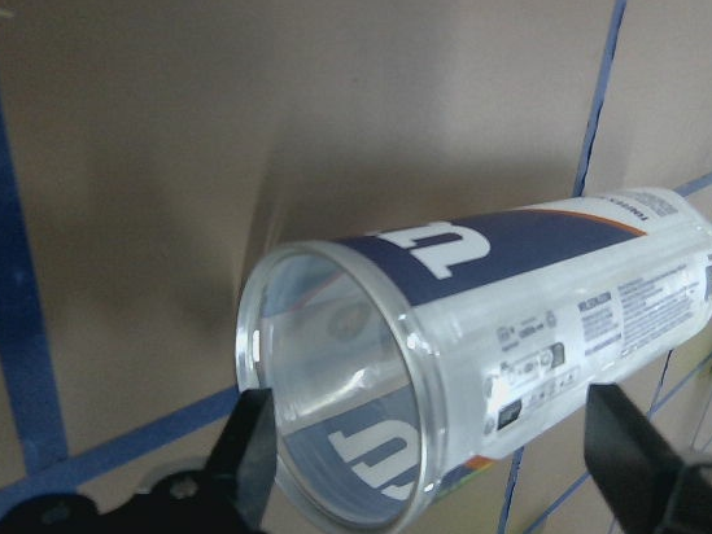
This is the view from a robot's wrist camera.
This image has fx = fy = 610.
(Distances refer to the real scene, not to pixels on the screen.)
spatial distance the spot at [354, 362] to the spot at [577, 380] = 6.5 cm
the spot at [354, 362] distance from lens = 18.4 cm
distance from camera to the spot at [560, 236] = 18.7 cm
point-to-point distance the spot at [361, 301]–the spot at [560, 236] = 6.6 cm
